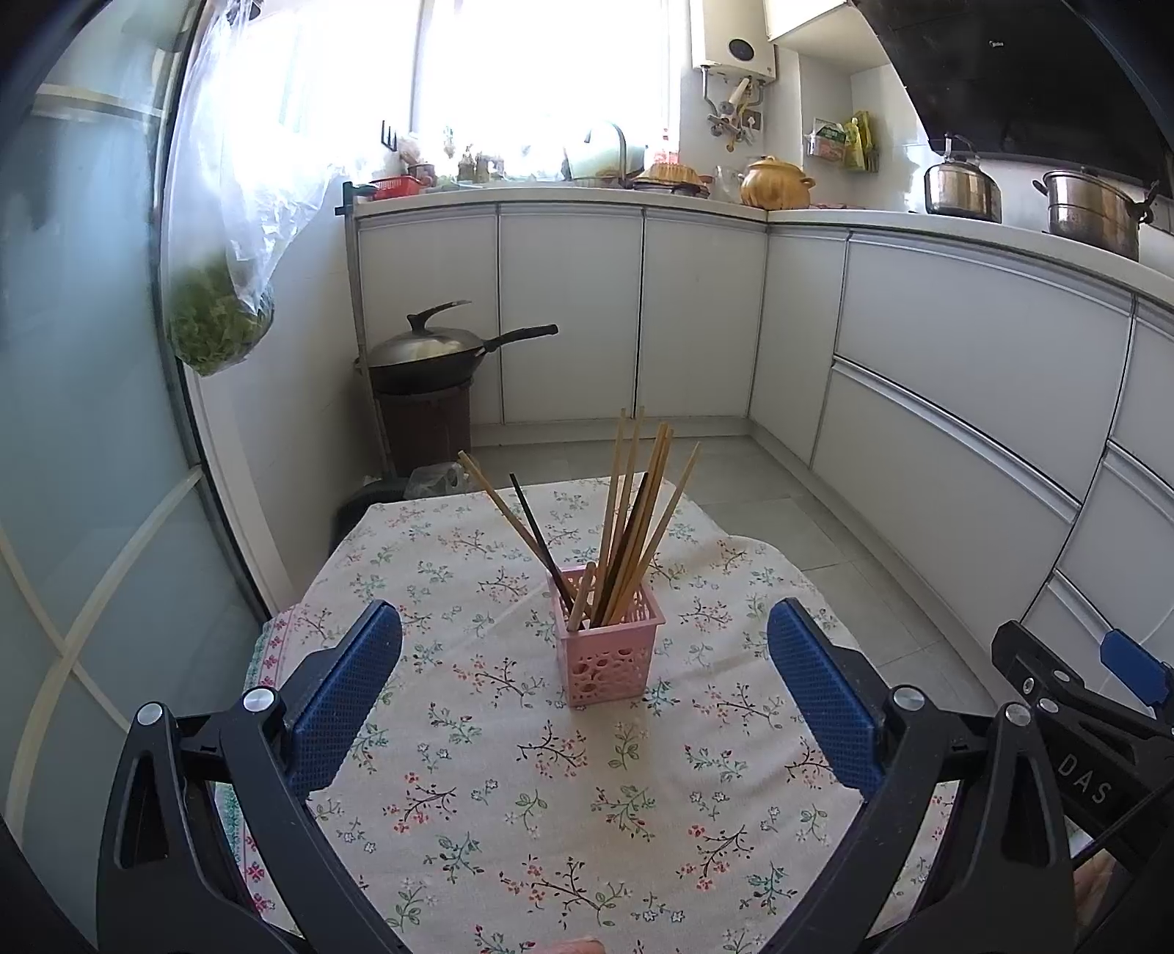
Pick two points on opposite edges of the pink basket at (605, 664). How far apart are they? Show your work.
Real size ≈ 7.3 cm
Opposite edges: (557, 645), (655, 634)
Size in the image = √((655 - 557)² + (645 - 634)²) = 99 px
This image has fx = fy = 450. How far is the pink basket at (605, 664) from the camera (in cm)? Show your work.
Distance = focal length · real size / size in the image = 450 · 7.3 / 99 = 33.2 cm
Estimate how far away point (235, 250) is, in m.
0.22
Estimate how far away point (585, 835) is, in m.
0.25
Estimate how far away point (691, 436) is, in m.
1.48
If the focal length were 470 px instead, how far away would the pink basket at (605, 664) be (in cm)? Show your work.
Distance = focal length · real size / size in the image = 470 · 7.3 / 99 = 34.7 cm
